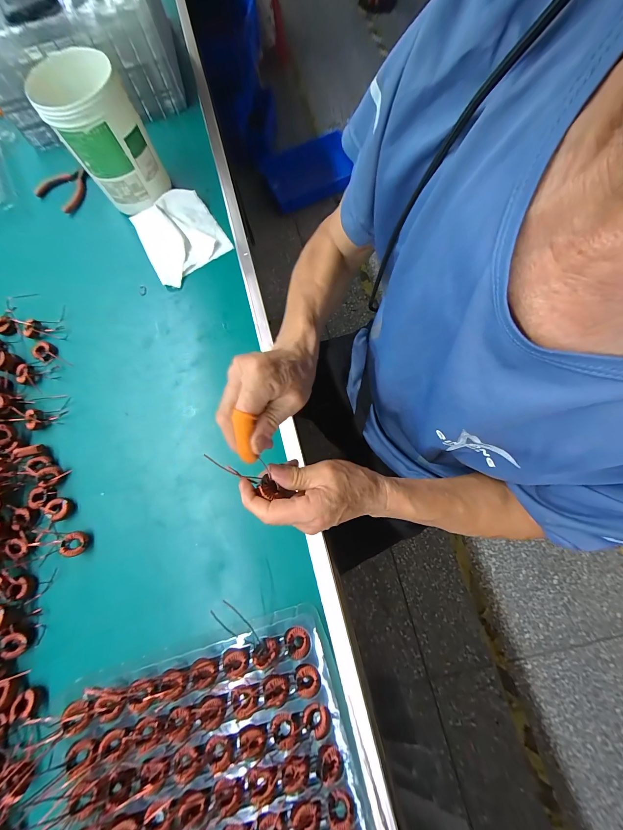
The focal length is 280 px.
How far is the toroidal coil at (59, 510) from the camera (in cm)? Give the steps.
Opposite edges: (43, 510), (75, 510)
Real size ≈ 4.0 cm
Size in the image = 75 - 43 = 32 px
Depth = focal length × real size / size in the image = 280 × 4.0 / 32 = 35.0 cm
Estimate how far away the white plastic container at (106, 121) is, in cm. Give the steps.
Opposite edges: (47, 55), (154, 202)
Real size ≈ 26.3 cm
Size in the image = √((154 - 47)² + (202 - 55)²) = 182 px
Depth = focal length × real size / size in the image = 280 × 26.3 / 182 = 40.5 cm
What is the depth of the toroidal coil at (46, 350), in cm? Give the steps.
Opposite edges: (31, 351), (58, 351)
Real size ≈ 4.0 cm
Size in the image = 58 - 31 = 27 px
Depth = focal length × real size / size in the image = 280 × 4.0 / 27 = 41.5 cm
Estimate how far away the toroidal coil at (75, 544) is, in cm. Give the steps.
Opposite edges: (59, 544), (92, 544)
Real size ≈ 3.9 cm
Size in the image = 92 - 59 = 33 px
Depth = focal length × real size / size in the image = 280 × 3.9 / 33 = 33.1 cm
